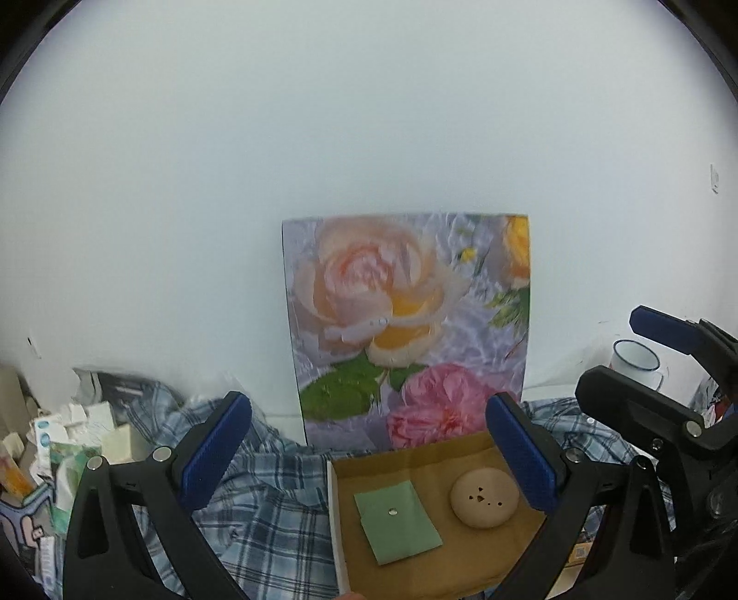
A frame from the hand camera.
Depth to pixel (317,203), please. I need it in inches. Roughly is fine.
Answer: Roughly 12 in
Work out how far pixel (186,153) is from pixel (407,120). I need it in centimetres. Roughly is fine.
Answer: Roughly 28 cm
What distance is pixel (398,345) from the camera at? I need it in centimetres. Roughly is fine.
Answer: Roughly 33 cm
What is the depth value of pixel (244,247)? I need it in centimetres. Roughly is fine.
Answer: Roughly 32 cm
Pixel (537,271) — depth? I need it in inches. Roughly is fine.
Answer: Roughly 14 in
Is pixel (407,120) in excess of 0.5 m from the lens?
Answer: Nope
